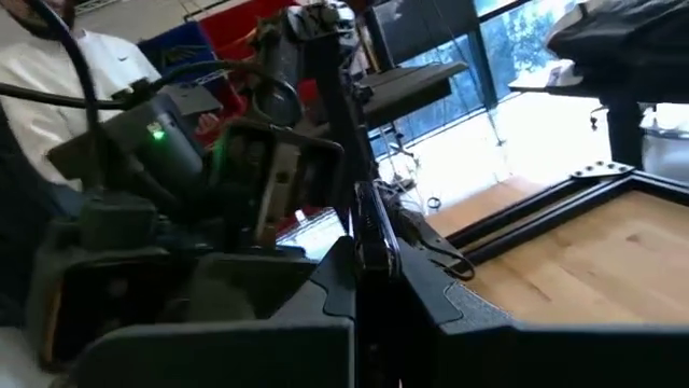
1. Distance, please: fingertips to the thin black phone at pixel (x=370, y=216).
The straight-line distance between the gripper tips and the thin black phone at pixel (x=370, y=216) is 24 mm.
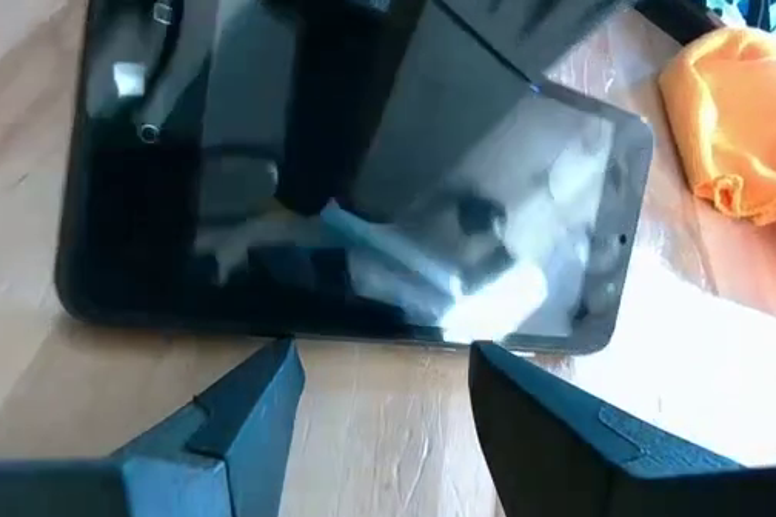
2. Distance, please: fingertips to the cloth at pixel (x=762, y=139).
The straight-line distance between the gripper tips and the cloth at pixel (x=762, y=139) is 292 mm.
